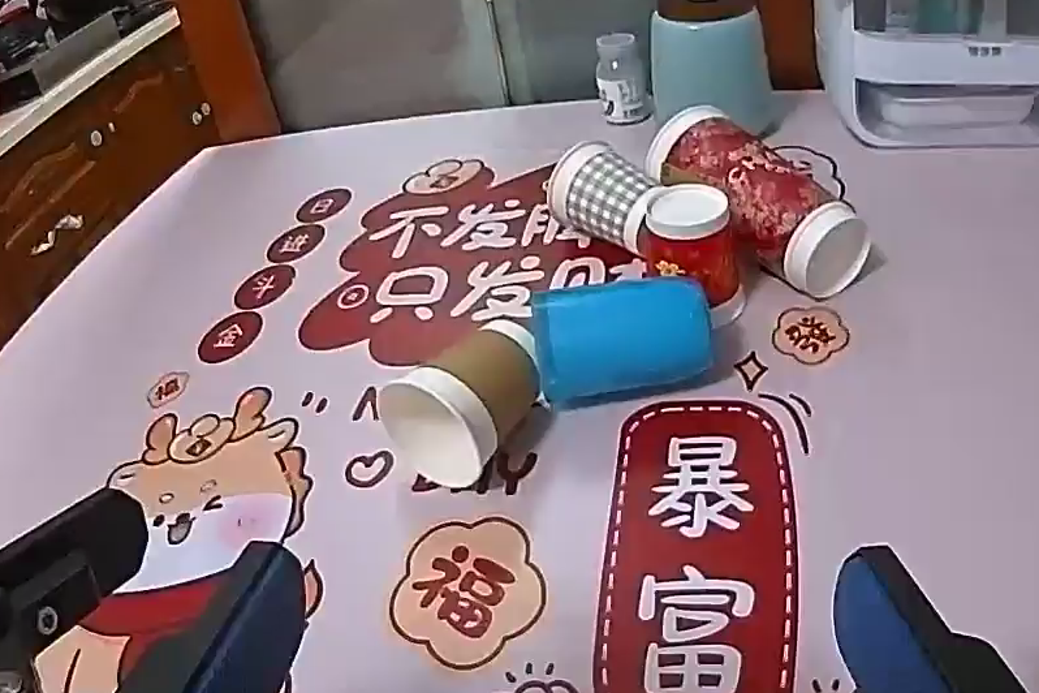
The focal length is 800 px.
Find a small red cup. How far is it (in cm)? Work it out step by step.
Position in the image: (689, 237)
Edge pixels: (647, 261), (738, 251)
Apparent size = sqrt((738 - 647)**2 + (261 - 251)**2) = 92 px
True size ~ 5.9 cm
Distance = focal length * true size / apparent size = 800 * 5.9 / 92 = 51.3 cm
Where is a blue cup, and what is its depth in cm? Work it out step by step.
Position in the image: (624, 336)
Edge pixels: (535, 351), (710, 328)
Apparent size = sqrt((710 - 535)**2 + (351 - 328)**2) = 177 px
True size ~ 10.2 cm
Distance = focal length * true size / apparent size = 800 * 10.2 / 177 = 46.1 cm
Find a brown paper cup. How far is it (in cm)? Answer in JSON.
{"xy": [457, 407], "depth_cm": 41.4}
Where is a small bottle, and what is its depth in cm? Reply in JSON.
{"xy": [624, 90], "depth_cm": 77.7}
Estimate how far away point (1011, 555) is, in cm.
35.5
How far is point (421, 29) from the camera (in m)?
0.891
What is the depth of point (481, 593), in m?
0.396
